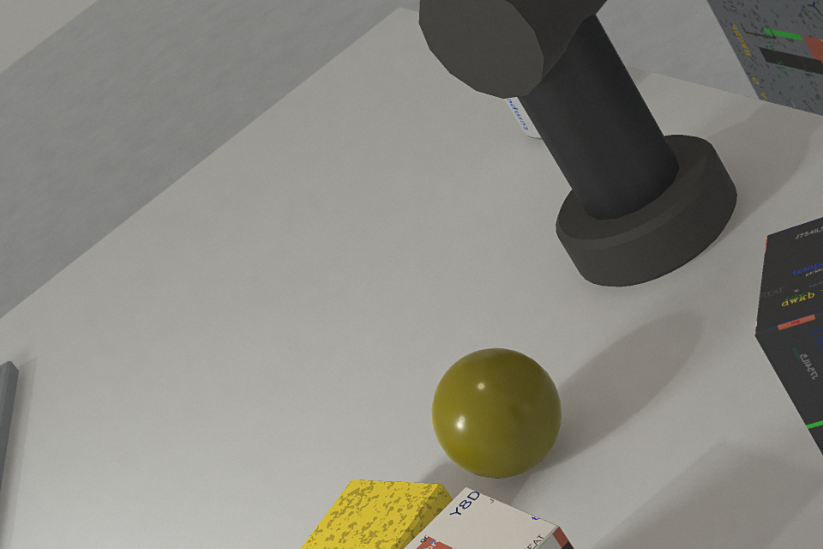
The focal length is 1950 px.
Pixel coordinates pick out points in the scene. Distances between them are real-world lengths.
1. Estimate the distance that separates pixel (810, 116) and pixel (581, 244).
Estimated: 0.165 meters.
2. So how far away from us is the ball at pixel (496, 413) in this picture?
Maybe 0.968 meters.
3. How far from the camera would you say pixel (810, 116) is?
1.143 meters, roughly.
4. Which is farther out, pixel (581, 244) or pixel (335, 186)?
Pixel (335, 186) is more distant.
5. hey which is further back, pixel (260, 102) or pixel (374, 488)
That would be pixel (260, 102).
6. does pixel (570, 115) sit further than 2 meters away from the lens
no
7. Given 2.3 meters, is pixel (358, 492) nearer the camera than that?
yes
